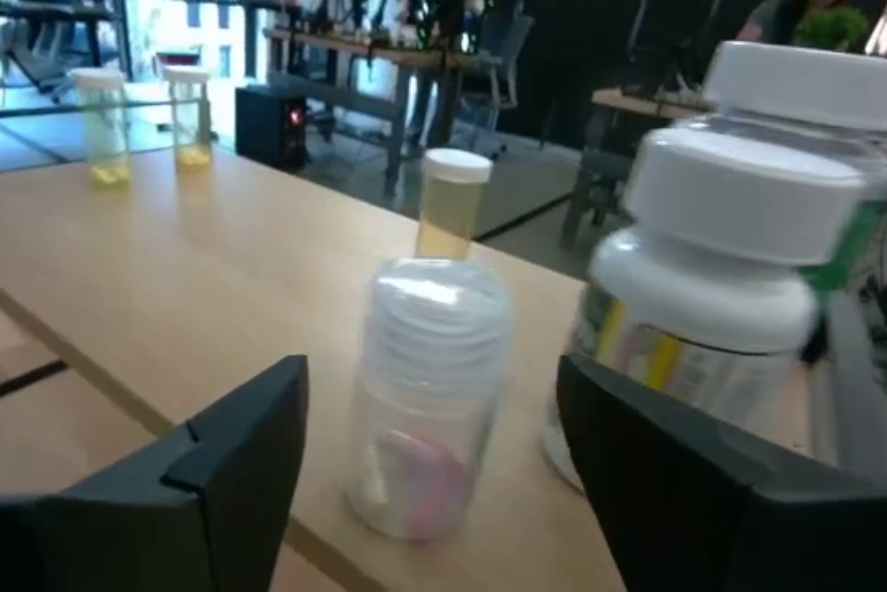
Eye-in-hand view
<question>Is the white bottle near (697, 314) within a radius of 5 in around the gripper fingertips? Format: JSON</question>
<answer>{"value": true}</answer>
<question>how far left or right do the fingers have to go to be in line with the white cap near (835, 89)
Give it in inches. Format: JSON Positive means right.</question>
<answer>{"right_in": 4.2}</answer>
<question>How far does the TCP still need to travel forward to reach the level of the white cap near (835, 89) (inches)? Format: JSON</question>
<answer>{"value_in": 2.2}</answer>
